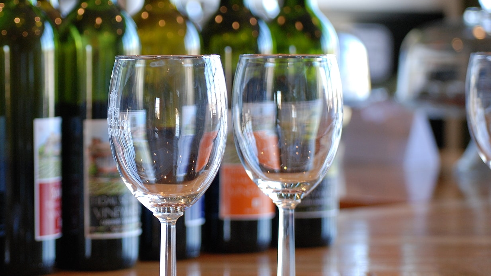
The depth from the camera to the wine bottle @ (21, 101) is 95 cm.
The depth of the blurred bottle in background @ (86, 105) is 96 cm.
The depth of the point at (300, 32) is 109 cm.
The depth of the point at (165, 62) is 82 cm.
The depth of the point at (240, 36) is 105 cm.
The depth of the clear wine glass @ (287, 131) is 83 cm.
